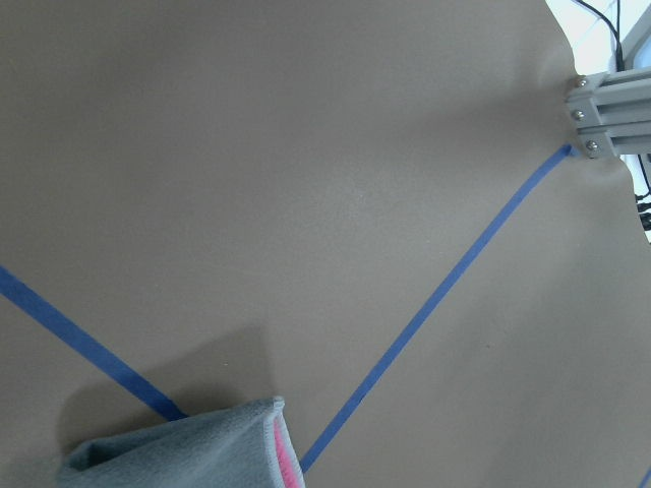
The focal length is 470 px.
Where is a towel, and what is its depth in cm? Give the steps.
Pixel: (238, 446)
Edges: (84, 442), (290, 442)
Apparent size = 290 − 84 = 206 px
Real size ≈ 11.6 cm
Depth = focal length × real size / apparent size = 470 × 11.6 / 206 = 26.5 cm
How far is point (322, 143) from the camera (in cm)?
29.9
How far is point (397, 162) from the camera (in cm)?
32.7
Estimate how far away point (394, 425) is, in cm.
35.3
